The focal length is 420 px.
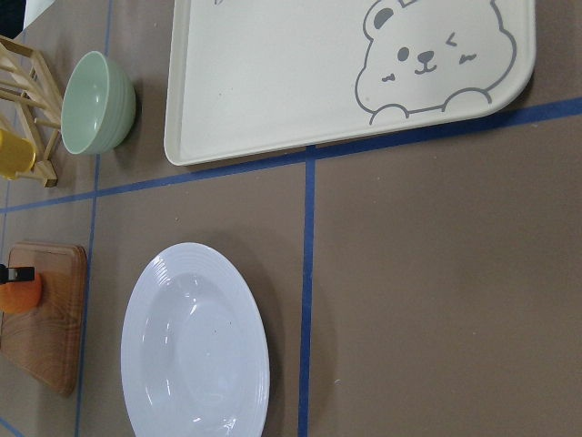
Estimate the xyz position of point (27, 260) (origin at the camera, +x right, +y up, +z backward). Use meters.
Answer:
(-0.458, -0.076, -0.728)

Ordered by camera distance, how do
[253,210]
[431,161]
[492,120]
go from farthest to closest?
[253,210] → [431,161] → [492,120]

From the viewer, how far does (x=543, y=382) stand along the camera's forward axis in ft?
0.778

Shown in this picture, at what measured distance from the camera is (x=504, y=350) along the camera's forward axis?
0.252 m

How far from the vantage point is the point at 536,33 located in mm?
257

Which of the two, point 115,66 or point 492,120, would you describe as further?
point 115,66

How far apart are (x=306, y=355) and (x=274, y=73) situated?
25.7 cm

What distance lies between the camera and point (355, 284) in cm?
32.2

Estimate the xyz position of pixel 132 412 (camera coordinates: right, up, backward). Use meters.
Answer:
(-0.167, -0.205, -0.439)

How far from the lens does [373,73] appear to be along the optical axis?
328mm

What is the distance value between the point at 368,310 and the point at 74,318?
1.561ft

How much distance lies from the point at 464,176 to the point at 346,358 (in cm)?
15.9

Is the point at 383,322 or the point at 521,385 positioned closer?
the point at 521,385

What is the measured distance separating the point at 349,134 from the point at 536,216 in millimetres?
140

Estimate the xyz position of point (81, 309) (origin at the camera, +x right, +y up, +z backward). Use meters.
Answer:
(-0.303, -0.134, -0.606)

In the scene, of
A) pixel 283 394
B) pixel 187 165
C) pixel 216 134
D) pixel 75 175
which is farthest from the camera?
pixel 75 175

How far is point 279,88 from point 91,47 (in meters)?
0.453

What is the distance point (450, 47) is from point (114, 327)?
50.1 centimetres

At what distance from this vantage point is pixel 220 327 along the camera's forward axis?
1.334 feet

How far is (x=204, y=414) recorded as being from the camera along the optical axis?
402 mm

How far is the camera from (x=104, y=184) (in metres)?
0.603

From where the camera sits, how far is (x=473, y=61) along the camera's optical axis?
27.9 centimetres
